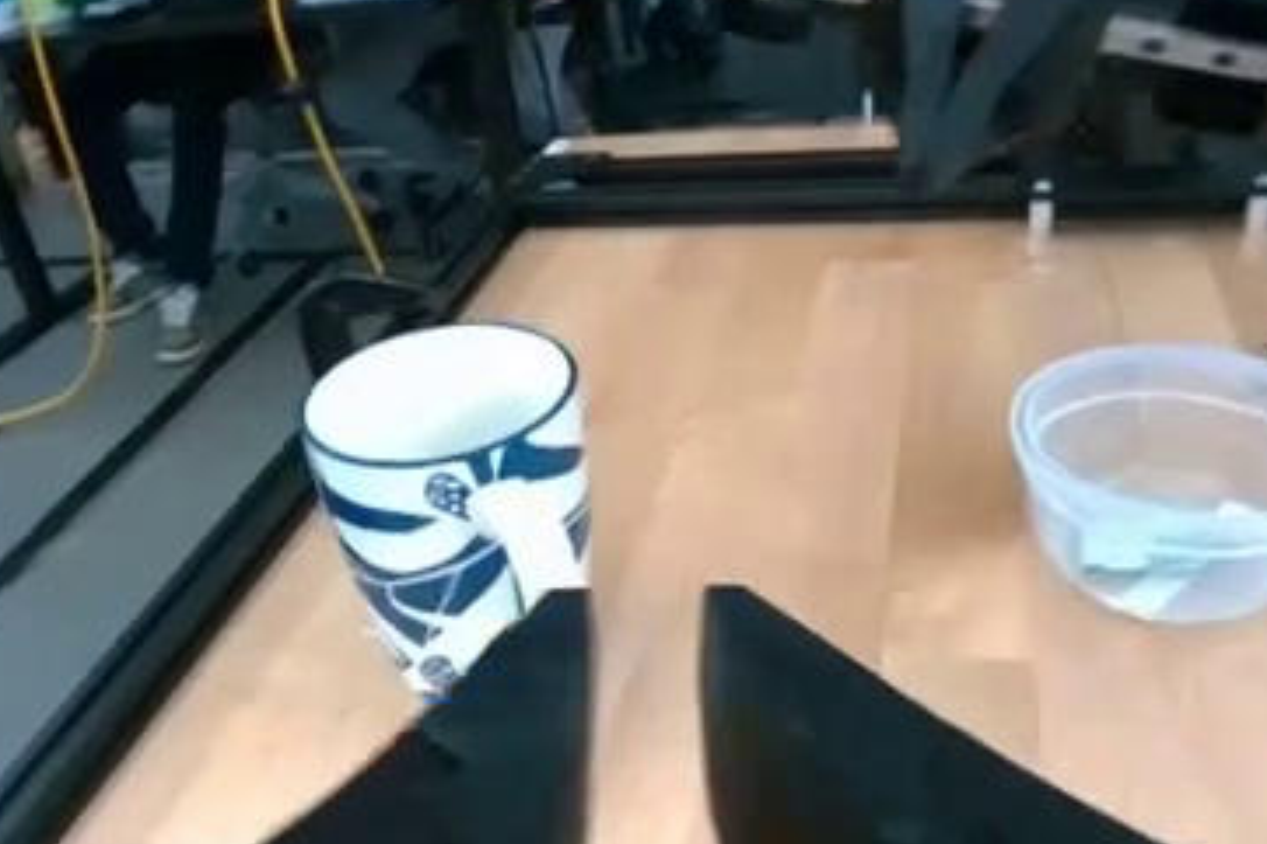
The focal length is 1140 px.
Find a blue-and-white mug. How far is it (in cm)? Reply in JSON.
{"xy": [446, 407], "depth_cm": 36.5}
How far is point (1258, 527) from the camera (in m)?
0.33
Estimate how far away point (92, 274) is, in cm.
309.2
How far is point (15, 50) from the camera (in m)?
2.19
